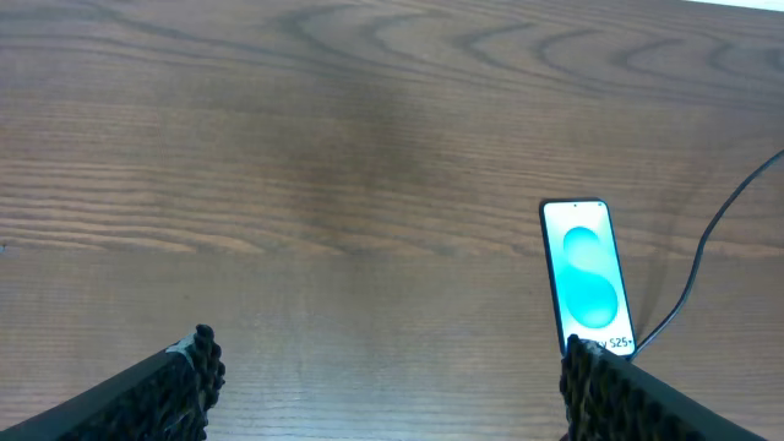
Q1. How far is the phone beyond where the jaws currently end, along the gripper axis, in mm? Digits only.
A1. 271

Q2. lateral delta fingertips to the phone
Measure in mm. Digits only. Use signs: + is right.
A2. +190

